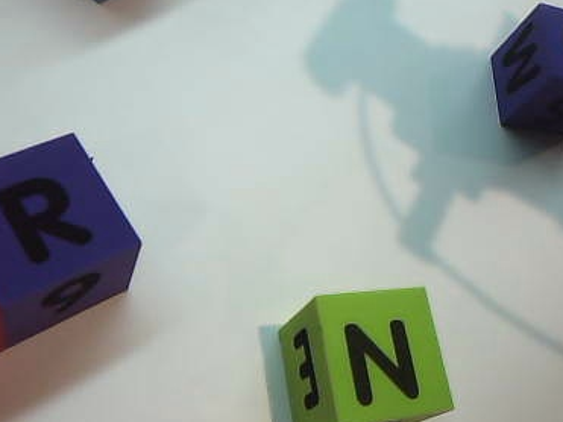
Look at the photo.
1. Does the surface at (132, 242) appear closer to the camera than the surface at (113, 135) in this picture? (yes/no)
yes
2. What is the depth value of the surface at (395, 55) in cm? Reply in plain English.
About 39.9 cm from the camera.
3. Compute the depth of the surface at (357, 280) in camera coordinates. (Unit: cm) Reply in plain English.
Roughly 33.0 cm.
